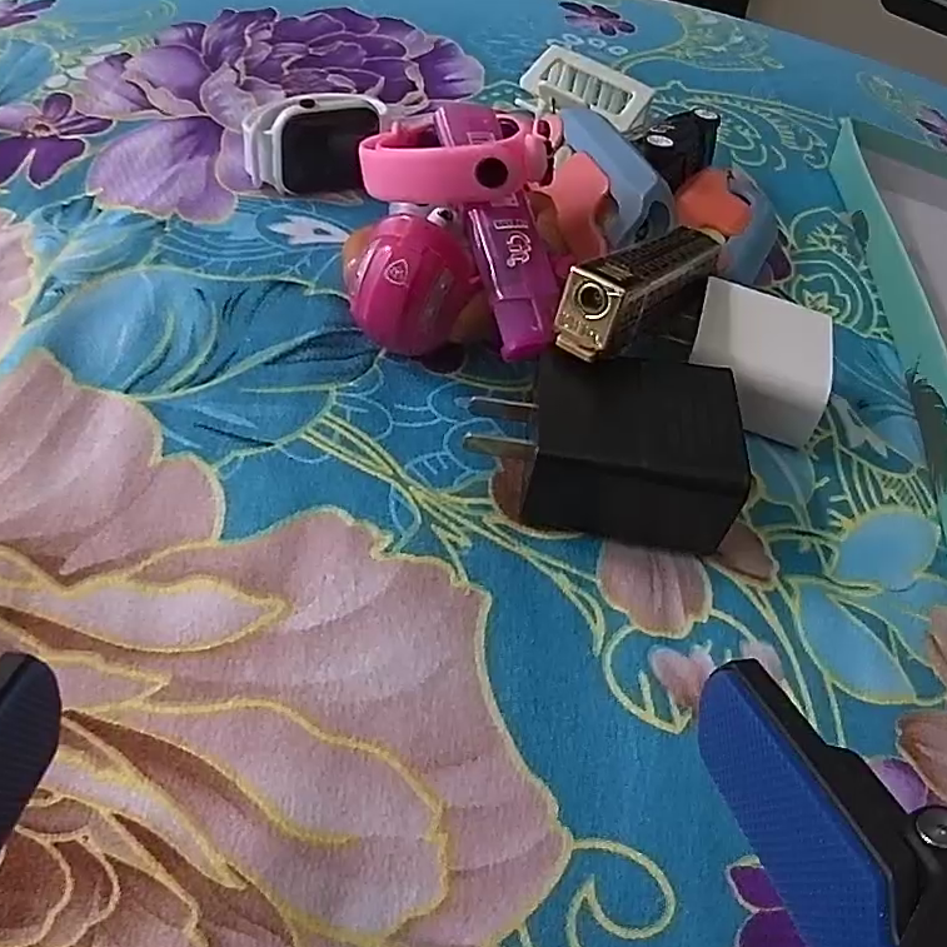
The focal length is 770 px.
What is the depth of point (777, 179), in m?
0.302
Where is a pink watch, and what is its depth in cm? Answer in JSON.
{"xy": [404, 165], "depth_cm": 20.1}
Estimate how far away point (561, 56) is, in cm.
29.5
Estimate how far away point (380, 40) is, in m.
0.360
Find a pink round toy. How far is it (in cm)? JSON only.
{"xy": [410, 284], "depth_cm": 19.1}
